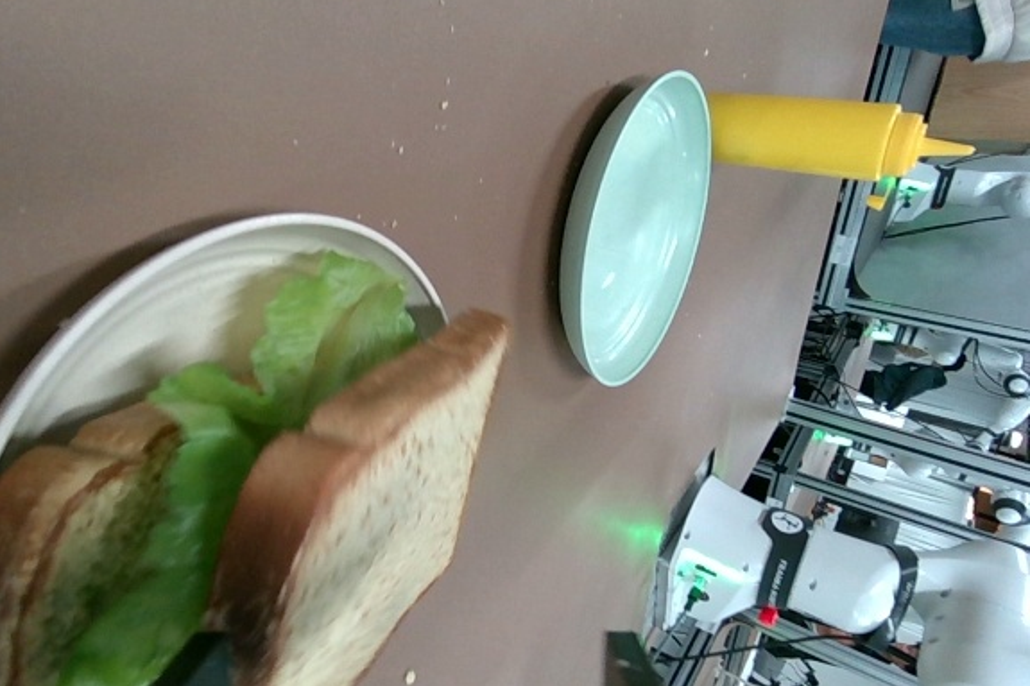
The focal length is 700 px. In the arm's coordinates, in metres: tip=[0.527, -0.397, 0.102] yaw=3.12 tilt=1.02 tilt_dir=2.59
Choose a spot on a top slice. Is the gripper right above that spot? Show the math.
Top slice: at (357, 552)
Where the gripper would land: (317, 590)
Gap right in the image: about 0.018 m
Gap up in the image: about -0.004 m
Image right, in the arm's axes = (cos(yaw), sin(yaw)) = (cos(3.12), sin(3.12)) = (-1.000, 0.022)
Image up, in the arm's axes = (-sin(yaw), cos(yaw)) = (-0.022, -1.000)
Move = gap right * image right + gap up * image up = 0.018 * (-1.000, 0.022) + (-0.004) * (-0.022, -1.000) = (-0.018, 0.004) m
Target = tip + move = (0.527, -0.397) + (-0.018, 0.004) = (0.509, -0.393) m
Distance to move = sqrt((-0.018)^2 + 0.004^2) = 0.018 m
Lined up (within 0.02 m)? 0.018 < 0.02, so yes
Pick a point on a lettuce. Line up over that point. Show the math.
Lettuce: at (192, 500)
Where the gripper would land: (317, 590)
Gap right in the image: about -0.009 m
Gap up in the image: about 0.021 m
Image right, in the arm's axes = (cos(yaw), sin(yaw)) = (cos(3.12), sin(3.12)) = (-1.000, 0.022)
Image up, in the arm's axes = (-sin(yaw), cos(yaw)) = (-0.022, -1.000)
Move = gap right * image right + gap up * image up = -0.009 * (-1.000, 0.022) + 0.021 * (-0.022, -1.000) = (0.009, -0.021) m
Target = tip + move = (0.527, -0.397) + (0.009, -0.021) = (0.536, -0.418) m
Distance to move = sqrt(0.009^2 + (-0.021)^2) = 0.023 m
Lined up before the move (within 0.02 m)? 0.023 >= 0.02, so no
